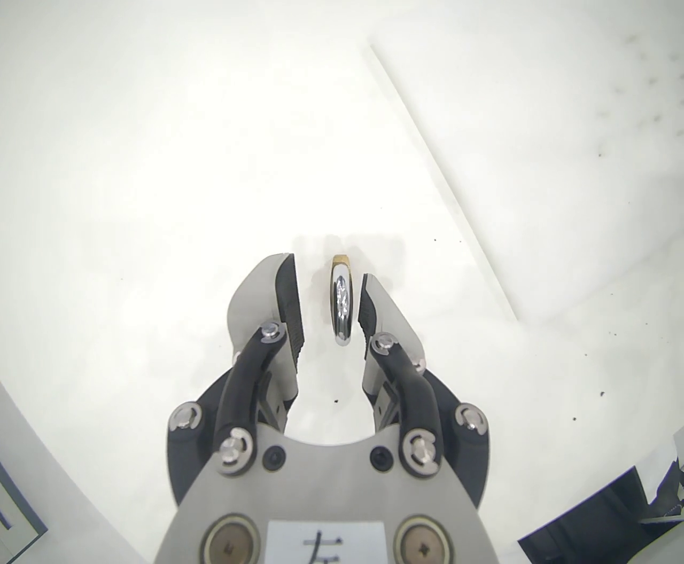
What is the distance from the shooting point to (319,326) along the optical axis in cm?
16.6

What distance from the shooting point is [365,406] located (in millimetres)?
173

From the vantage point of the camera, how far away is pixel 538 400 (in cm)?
16.8

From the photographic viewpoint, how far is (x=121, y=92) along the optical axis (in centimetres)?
15.2

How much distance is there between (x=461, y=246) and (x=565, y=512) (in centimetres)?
23.8

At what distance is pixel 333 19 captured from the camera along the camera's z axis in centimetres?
14.2

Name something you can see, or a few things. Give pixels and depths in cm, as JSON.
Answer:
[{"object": "lock", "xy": [341, 304], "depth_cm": 12.7}]

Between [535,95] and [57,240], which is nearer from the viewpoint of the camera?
[535,95]

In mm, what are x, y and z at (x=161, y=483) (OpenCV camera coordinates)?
(-135, 159, 189)

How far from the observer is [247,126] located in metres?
0.152

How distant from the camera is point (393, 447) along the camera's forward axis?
62 mm

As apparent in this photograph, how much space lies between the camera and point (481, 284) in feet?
0.520

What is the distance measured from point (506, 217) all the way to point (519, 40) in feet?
0.350

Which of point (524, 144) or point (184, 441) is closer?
point (184, 441)

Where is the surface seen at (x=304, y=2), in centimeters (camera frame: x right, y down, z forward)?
(-1.7, -16.8, 14.1)

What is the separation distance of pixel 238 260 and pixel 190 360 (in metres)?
0.079

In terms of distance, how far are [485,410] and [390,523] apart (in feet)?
0.520

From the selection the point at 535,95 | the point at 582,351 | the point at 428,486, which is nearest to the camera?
the point at 428,486
